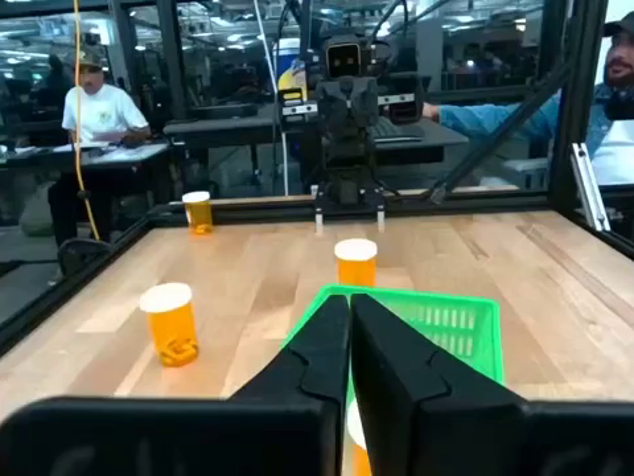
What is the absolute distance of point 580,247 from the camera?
58.5cm

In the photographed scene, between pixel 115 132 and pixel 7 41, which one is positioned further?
pixel 7 41

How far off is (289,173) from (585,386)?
0.86m

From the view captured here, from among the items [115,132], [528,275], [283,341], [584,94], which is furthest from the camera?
[115,132]

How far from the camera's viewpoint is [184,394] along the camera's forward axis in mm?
353

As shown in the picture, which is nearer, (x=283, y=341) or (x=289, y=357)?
(x=289, y=357)

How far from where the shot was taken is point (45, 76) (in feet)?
10.48

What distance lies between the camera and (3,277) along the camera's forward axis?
2.60m

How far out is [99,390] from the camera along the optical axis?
1.185 ft

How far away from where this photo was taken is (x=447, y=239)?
63.8 centimetres

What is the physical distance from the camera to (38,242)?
3.12 m

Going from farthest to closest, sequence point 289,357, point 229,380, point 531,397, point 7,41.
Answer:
point 7,41 > point 229,380 > point 531,397 > point 289,357

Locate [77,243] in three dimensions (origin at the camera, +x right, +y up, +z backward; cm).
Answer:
(-35.4, -0.9, -62.0)

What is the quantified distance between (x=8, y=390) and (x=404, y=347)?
16.76 inches

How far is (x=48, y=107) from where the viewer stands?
325.5 centimetres

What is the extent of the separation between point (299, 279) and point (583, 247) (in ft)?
1.27

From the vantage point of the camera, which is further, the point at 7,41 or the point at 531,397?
the point at 7,41

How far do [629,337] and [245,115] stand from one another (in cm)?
100.4

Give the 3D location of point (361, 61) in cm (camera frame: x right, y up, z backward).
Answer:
(5.9, 23.6, -57.6)

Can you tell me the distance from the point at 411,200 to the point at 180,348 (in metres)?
0.50

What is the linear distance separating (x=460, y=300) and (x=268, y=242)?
367 mm

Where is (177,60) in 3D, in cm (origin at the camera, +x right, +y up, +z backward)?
(-38.0, 48.3, -115.4)

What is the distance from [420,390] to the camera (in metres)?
0.06
